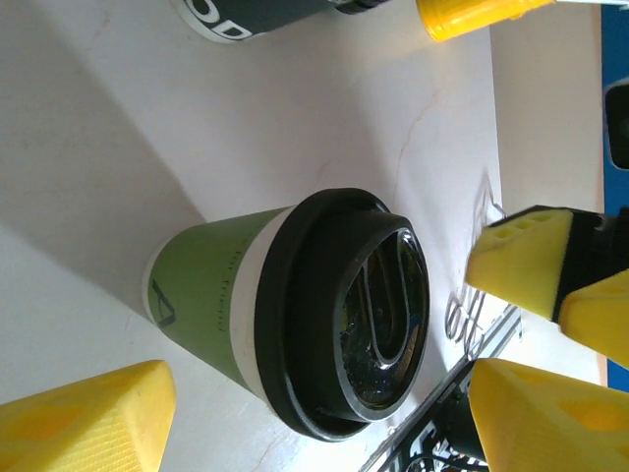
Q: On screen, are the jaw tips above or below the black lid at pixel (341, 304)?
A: below
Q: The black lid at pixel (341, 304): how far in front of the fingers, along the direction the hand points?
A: 2.1 centimetres
